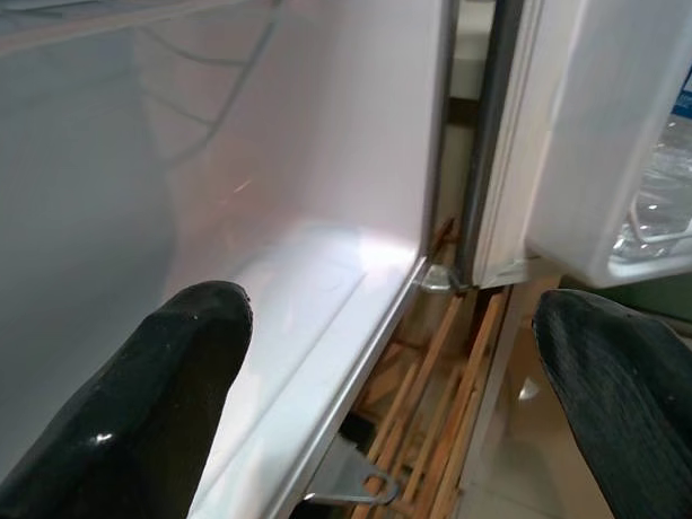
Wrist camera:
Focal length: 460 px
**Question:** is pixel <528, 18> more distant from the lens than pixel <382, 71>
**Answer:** no

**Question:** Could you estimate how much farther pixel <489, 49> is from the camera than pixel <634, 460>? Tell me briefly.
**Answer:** Pixel <489, 49> sits 20.6 cm further back.

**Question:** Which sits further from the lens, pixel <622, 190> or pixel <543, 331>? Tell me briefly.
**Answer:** Pixel <622, 190> is more distant.

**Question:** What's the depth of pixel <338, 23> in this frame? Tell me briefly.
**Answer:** Close to 29.5 cm.

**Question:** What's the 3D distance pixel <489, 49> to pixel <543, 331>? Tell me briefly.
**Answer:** 23.1 cm

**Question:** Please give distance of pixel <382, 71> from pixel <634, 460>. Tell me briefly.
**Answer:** Roughly 28.0 cm.

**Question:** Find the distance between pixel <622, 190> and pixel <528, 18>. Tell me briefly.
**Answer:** I get 11.0 cm.

